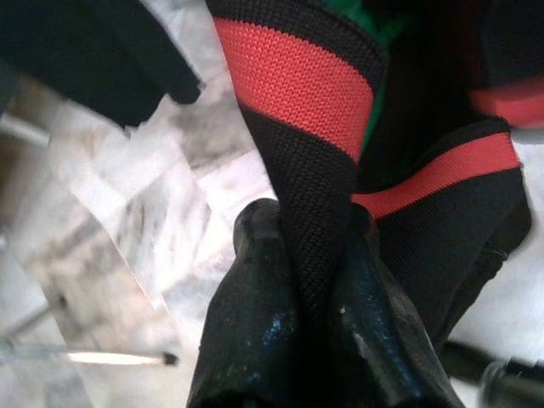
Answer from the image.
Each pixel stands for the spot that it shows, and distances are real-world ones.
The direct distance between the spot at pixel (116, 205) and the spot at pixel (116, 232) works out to 8.3 cm.
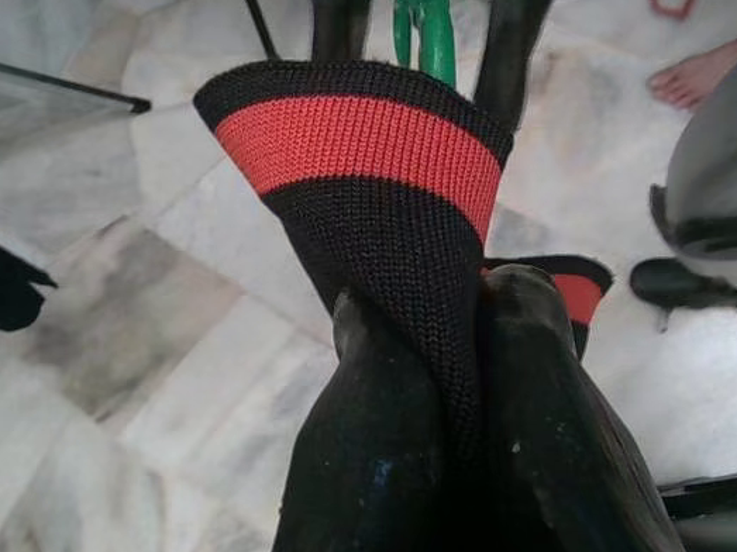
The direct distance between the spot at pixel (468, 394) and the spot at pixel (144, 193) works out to 101.9 cm.
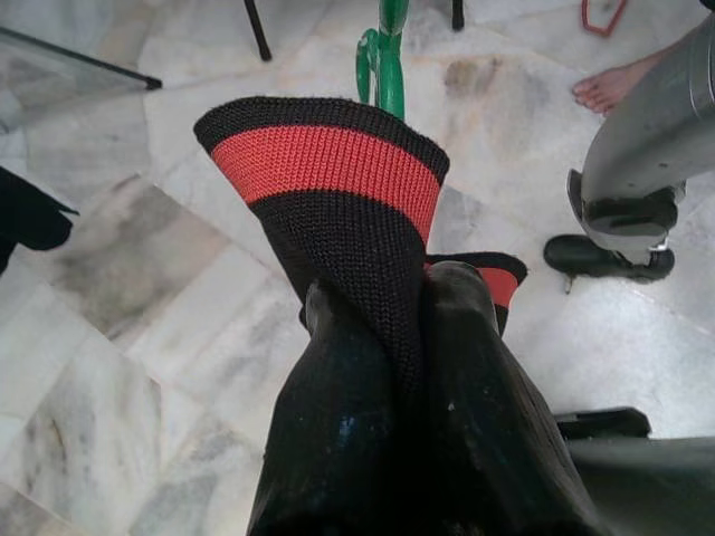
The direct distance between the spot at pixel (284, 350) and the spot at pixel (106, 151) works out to 60.1 cm.
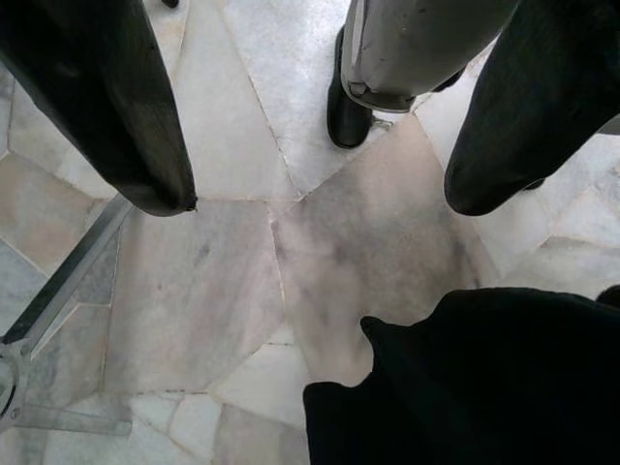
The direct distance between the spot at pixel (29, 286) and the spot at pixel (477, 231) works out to 71.6 cm.
